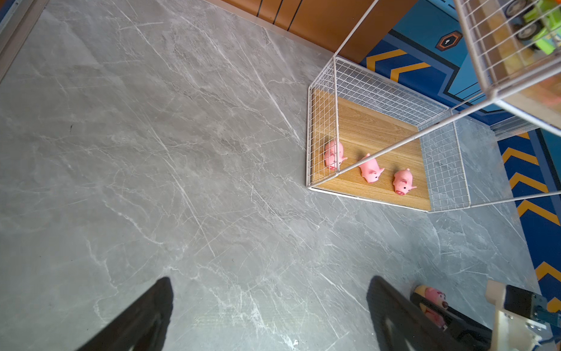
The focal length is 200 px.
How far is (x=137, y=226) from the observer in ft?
0.786

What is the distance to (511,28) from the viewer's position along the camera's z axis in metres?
0.148

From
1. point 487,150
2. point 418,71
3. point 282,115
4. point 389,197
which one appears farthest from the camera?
point 487,150

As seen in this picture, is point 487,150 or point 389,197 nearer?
point 389,197

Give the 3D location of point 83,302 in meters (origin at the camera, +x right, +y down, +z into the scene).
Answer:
(-0.208, 0.125, 0.205)

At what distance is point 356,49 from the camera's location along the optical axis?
49.3 cm

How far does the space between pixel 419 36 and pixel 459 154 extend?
26.1 cm

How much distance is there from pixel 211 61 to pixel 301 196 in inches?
10.38

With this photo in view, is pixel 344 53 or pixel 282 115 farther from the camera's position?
pixel 344 53

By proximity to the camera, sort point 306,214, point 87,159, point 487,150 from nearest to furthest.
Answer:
point 87,159
point 306,214
point 487,150

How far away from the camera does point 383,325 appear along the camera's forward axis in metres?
0.086

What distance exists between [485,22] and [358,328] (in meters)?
0.370

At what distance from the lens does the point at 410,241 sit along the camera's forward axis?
416 millimetres

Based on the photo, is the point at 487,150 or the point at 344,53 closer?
the point at 344,53

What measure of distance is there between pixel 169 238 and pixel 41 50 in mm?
279

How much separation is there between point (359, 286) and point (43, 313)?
0.398m

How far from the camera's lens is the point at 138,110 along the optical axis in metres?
0.272

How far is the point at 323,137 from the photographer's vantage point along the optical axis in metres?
0.374

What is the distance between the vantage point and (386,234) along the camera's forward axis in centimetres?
39.4

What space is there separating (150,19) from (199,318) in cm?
41.9

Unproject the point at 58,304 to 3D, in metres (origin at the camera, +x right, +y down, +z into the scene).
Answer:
(-0.227, 0.124, 0.197)

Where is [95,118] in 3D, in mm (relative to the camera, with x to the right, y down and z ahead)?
(-239, -69, 249)

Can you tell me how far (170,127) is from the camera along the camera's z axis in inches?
11.17
